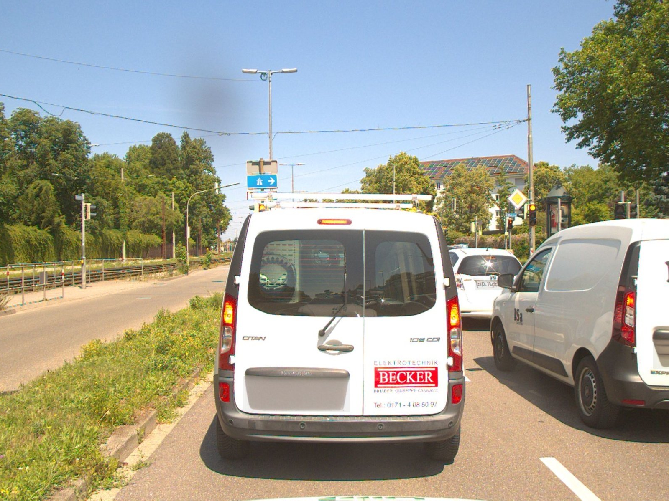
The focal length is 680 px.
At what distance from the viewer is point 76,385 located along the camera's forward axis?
6534 millimetres

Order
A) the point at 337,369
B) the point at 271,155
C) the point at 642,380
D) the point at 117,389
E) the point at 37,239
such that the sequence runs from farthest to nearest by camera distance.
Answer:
the point at 37,239 → the point at 271,155 → the point at 117,389 → the point at 642,380 → the point at 337,369

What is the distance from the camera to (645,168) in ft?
143

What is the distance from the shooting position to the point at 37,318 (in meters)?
15.6

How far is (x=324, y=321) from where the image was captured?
14.3ft

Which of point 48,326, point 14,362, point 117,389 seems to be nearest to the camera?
point 117,389

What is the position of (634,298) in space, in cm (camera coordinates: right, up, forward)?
(242, -37, 545)

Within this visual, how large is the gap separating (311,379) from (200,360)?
13.1ft

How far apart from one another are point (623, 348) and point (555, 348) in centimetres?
137

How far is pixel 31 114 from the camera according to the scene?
217 feet

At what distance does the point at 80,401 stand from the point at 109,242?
231 ft

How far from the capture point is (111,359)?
7.73 m

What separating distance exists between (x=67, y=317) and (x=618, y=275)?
1309 cm

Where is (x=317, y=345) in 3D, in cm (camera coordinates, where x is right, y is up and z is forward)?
(-11, -58, 437)

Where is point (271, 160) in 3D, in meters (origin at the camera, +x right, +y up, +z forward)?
(-2.65, 3.61, 28.51)

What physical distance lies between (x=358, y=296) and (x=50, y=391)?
3.26 m

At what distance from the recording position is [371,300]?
4.44 m

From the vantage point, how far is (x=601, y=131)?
41.8 m

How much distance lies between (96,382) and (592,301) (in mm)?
4685

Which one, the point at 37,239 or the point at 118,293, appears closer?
the point at 118,293

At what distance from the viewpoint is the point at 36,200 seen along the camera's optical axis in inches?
2224

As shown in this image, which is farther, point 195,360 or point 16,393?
point 195,360

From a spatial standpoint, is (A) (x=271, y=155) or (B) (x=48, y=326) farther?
(A) (x=271, y=155)
